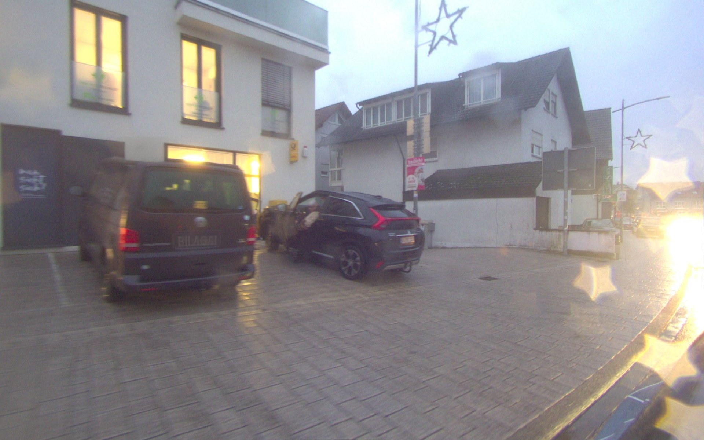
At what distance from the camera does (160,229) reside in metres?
4.54

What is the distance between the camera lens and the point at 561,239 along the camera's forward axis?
567 inches

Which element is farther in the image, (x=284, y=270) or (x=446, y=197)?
(x=446, y=197)

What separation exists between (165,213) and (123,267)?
78 centimetres

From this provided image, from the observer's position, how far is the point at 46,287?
5.31 meters

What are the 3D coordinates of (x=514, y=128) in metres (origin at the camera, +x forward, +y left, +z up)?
(18.53, -8.52, 4.25)

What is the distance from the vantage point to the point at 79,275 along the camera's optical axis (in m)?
5.94

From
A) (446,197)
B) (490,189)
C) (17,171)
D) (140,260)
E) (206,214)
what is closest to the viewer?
(140,260)

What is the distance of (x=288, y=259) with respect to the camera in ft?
27.1

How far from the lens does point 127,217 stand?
4.37 m

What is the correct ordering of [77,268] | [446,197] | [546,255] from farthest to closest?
[446,197] > [546,255] > [77,268]

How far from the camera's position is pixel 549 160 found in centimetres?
1436

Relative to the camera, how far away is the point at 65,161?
8.59 m

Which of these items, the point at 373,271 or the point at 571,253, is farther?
the point at 571,253

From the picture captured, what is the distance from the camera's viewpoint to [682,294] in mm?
7399

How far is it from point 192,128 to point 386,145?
1571 centimetres

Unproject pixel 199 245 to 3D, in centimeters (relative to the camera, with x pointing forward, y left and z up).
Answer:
(485, 197, -38)

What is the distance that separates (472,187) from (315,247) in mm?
11104

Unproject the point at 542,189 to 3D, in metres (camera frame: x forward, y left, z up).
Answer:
(15.55, -8.32, 1.10)

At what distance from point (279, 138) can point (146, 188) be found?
26.9ft

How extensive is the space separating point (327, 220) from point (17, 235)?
22.9ft

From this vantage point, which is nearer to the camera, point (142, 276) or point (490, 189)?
point (142, 276)

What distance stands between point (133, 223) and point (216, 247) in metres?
1.04
